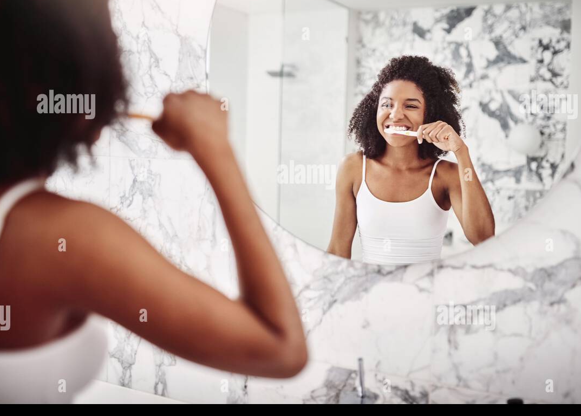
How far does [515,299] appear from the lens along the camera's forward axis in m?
0.98

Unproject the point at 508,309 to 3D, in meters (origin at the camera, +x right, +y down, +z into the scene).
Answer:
(0.39, 0.18, 0.98)

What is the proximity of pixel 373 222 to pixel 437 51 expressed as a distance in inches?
12.6

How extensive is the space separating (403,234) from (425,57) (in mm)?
315

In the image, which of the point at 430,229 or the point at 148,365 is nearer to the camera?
the point at 430,229

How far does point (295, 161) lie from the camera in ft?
3.48

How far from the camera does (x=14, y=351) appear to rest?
0.78 meters

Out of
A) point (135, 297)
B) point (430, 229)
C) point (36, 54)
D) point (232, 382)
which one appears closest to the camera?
point (135, 297)

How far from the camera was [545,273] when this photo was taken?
37.8 inches

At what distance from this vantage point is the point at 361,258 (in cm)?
104

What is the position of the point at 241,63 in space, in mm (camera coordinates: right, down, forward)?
(-96, -284, 1094)

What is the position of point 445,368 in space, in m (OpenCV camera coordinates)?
(0.29, 0.29, 1.02)

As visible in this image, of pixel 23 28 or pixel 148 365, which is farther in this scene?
pixel 148 365

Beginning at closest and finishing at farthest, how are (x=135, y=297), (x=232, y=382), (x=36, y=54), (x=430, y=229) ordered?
(x=135, y=297)
(x=36, y=54)
(x=430, y=229)
(x=232, y=382)

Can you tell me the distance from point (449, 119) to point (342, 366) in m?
0.51

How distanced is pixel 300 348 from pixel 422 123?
48 cm

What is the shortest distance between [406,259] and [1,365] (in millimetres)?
664

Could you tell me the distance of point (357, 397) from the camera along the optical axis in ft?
3.47

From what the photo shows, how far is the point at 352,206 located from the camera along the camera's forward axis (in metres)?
1.04

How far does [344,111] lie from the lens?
101 cm

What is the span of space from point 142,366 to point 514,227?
836mm

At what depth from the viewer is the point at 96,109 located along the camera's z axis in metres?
0.85

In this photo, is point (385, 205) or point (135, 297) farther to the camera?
point (385, 205)
